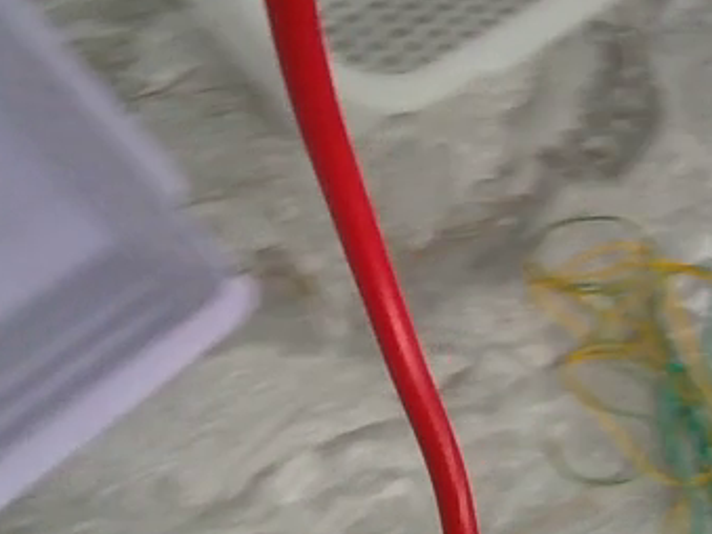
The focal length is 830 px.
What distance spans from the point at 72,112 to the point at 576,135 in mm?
252

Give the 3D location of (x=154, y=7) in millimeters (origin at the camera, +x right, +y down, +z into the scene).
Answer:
(-92, -119, 404)

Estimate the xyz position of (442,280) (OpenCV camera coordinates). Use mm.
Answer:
(40, 6, 381)

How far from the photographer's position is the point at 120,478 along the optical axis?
318 millimetres

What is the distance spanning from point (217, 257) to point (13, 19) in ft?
0.343

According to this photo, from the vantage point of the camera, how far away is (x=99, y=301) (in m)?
0.340

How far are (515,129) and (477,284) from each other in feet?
0.303

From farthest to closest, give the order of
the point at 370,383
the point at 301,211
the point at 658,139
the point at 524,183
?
the point at 658,139, the point at 524,183, the point at 301,211, the point at 370,383

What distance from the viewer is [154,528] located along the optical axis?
0.313 m

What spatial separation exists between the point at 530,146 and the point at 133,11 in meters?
0.199

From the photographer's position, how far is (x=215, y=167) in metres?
0.378

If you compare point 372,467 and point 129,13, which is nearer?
point 372,467

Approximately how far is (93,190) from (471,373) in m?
0.173

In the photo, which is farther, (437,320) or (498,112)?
(498,112)

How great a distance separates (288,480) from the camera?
1.085 feet

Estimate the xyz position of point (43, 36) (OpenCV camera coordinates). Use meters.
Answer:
(-0.102, -0.075, 0.290)

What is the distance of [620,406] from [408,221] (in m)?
0.133

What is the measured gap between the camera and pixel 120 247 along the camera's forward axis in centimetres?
34.4

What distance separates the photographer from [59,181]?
35.0 cm

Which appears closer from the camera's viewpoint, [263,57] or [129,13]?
[263,57]

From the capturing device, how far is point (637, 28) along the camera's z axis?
1.557 feet

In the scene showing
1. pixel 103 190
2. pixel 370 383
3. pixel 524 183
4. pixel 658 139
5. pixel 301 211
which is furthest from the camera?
pixel 658 139

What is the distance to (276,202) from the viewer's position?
0.378 meters
